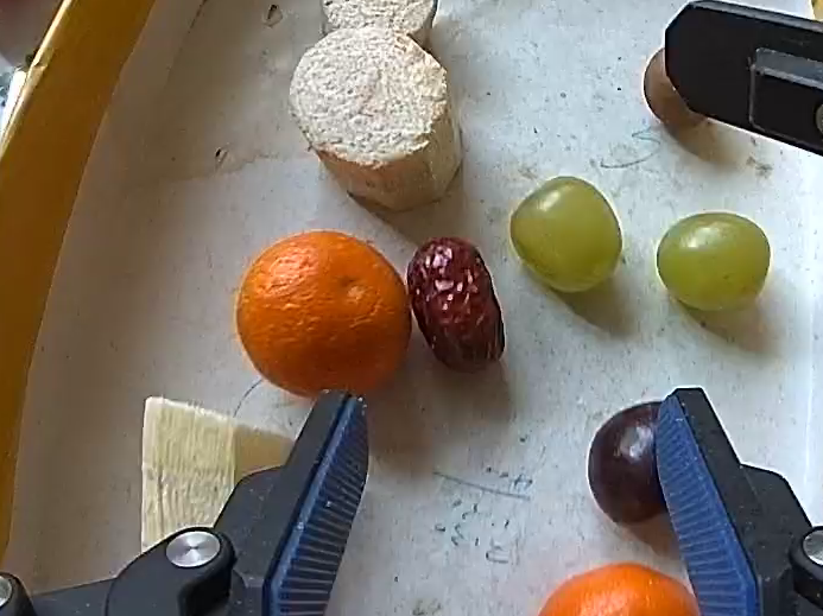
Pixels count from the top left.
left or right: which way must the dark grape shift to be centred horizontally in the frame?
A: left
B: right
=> A
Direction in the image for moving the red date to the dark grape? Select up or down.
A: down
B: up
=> A
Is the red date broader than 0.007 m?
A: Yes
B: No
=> A
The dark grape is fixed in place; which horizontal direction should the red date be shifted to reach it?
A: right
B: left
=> A
